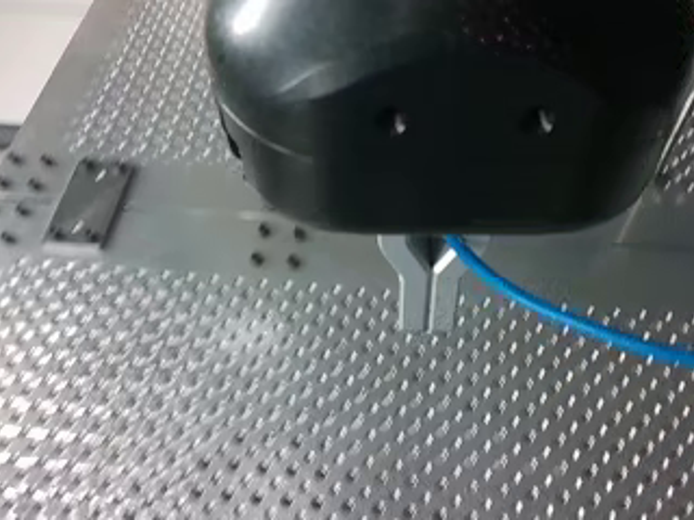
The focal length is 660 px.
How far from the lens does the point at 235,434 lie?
0.461 m

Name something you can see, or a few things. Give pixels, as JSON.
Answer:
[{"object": "blue cable", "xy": [625, 341]}]

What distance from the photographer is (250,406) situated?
0.473 meters

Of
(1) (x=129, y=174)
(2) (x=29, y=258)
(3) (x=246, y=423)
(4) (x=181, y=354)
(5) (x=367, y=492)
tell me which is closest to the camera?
(5) (x=367, y=492)

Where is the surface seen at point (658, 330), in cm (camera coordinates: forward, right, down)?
(49.5, 23.9, 5.4)

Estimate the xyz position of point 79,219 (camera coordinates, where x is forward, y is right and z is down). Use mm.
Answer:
(576, -227, -34)

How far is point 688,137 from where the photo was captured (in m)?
0.611

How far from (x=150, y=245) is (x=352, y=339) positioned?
0.192 meters

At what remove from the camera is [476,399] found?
18.38 inches

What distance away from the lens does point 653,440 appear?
0.443 m

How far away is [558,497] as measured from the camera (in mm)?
428

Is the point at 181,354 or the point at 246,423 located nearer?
the point at 246,423

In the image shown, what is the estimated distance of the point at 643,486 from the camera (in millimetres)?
427

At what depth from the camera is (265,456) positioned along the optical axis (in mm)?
451

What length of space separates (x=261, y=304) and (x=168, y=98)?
0.879ft

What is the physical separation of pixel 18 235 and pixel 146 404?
207 millimetres

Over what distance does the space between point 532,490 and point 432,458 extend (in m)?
0.069

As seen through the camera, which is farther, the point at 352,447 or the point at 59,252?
the point at 59,252
